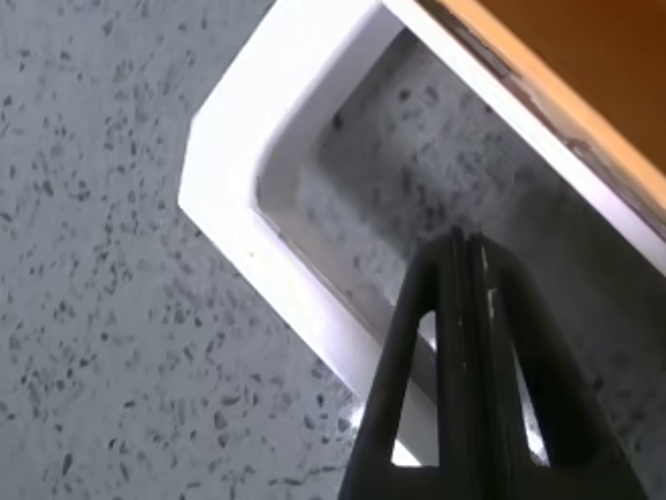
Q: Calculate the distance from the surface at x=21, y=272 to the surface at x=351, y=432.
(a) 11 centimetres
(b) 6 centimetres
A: (a)
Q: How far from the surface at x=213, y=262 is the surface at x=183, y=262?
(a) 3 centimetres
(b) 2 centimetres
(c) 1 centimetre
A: (c)
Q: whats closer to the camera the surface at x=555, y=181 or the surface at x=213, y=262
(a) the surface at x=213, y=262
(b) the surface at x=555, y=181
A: (b)
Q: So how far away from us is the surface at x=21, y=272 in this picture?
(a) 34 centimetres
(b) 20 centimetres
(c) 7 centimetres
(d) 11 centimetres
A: (b)
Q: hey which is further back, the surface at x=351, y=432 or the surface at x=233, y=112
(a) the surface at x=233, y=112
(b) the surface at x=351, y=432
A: (b)
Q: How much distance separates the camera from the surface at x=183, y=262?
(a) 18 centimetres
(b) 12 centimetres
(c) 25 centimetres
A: (a)
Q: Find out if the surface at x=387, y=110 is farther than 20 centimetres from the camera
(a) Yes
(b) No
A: (b)
